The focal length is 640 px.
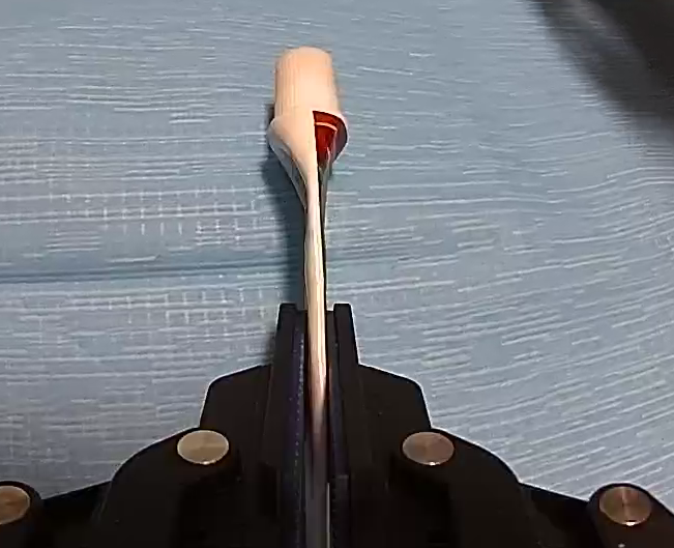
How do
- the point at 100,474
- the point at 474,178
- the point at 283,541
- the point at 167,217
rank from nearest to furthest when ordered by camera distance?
the point at 283,541 → the point at 100,474 → the point at 167,217 → the point at 474,178

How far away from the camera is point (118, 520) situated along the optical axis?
0.067m

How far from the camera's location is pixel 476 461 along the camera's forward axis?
0.081 meters

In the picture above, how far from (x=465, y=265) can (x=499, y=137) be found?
0.041 meters

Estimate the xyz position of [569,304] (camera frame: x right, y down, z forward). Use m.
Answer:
(0.058, 0.009, 0.152)

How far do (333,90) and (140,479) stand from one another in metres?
0.104

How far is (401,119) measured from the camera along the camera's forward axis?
0.532 feet

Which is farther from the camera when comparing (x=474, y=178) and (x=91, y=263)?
(x=474, y=178)

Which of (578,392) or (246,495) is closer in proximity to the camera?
(246,495)

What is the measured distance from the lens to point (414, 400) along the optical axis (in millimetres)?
98

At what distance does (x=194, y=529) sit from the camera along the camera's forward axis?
0.071m

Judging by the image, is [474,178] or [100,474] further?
[474,178]

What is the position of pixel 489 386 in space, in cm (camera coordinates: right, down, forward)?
(3.4, 2.6, 13.9)

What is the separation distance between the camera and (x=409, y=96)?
0.544 ft

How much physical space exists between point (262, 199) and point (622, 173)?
0.344 ft

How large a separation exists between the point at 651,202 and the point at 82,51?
16.3 centimetres

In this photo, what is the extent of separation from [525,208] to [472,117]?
1.17 inches

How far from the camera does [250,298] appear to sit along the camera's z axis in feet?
0.443

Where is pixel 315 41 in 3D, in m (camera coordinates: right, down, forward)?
(-0.006, -0.063, 0.166)

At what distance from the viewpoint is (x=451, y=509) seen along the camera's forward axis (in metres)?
0.072

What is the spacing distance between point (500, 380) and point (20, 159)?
0.120 metres

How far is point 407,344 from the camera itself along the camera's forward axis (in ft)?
0.456

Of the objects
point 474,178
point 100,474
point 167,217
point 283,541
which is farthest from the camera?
point 474,178
